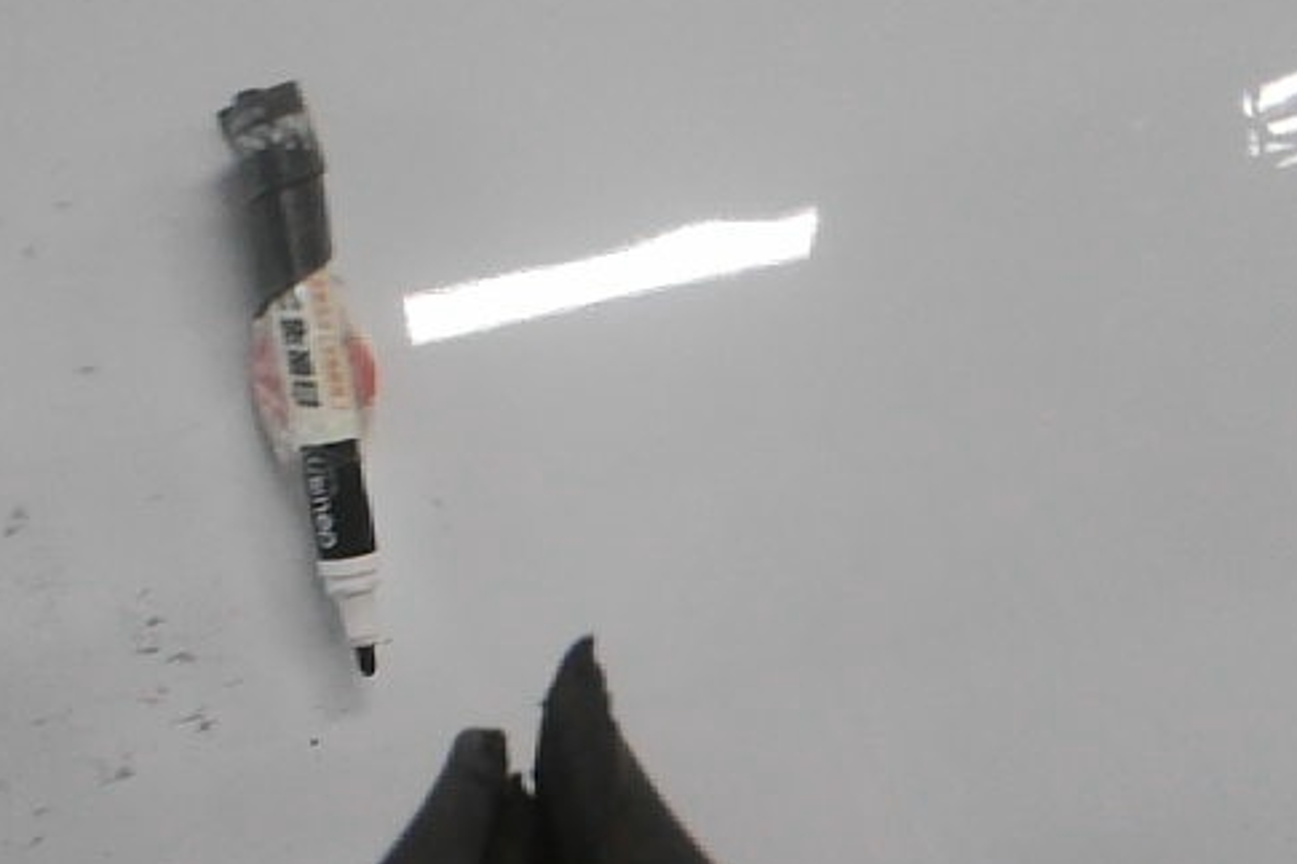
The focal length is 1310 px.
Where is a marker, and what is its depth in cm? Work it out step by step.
Location: (314, 367)
Endpoints: (277, 87), (343, 626)
Span in the image = √((343 - 277)² + (626 - 87)²) = 543 px
Real span ≈ 12.2 cm
Depth = focal length × real span / span in the image = 1310 × 12.2 / 543 = 29.4 cm
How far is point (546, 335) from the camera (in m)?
0.330
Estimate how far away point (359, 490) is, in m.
0.304
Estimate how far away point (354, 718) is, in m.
0.335
